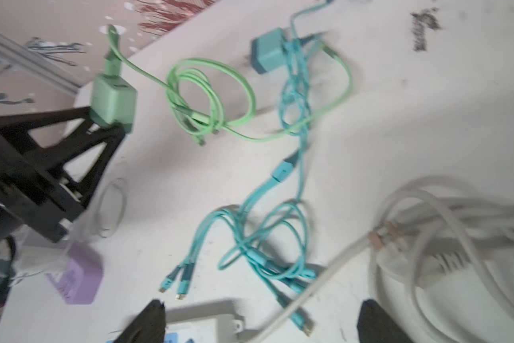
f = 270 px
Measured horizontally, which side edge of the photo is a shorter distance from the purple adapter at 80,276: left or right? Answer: left
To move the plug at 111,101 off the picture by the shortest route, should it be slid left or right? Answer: left
